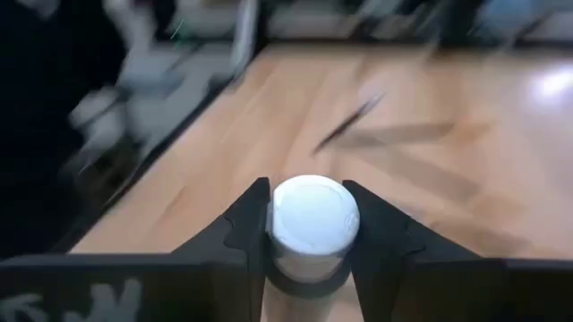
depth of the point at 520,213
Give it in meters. About 0.242 m.
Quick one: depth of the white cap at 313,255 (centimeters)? About 7.8 cm.
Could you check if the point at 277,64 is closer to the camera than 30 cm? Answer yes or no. No.
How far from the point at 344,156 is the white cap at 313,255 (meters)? About 0.251 m.
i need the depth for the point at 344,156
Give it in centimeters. About 32.1 cm.
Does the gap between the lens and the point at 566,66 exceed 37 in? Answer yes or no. No.
